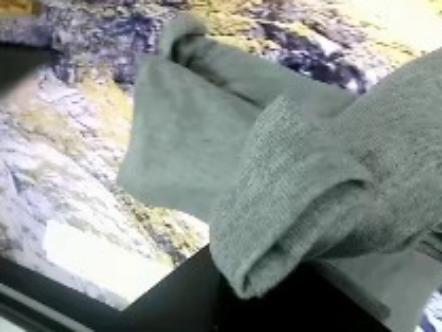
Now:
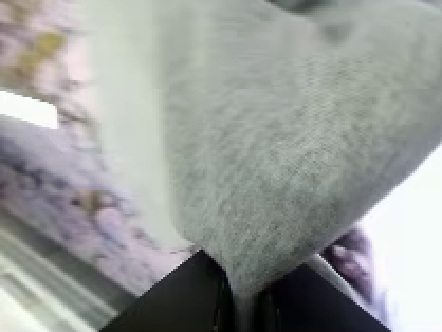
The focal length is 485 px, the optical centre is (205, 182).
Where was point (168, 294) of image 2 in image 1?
on the gripper
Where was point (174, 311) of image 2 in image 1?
on the gripper
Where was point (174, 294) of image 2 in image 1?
on the gripper
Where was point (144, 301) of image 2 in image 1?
on the gripper
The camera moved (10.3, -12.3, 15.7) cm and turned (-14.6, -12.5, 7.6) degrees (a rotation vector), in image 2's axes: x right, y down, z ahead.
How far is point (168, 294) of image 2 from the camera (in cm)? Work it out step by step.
In image 1: it moves with the camera, so can't triangulate
Depth ~ 12.0 cm
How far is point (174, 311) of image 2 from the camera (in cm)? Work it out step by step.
In image 1: it moves with the camera, so can't triangulate
Depth ~ 11.1 cm
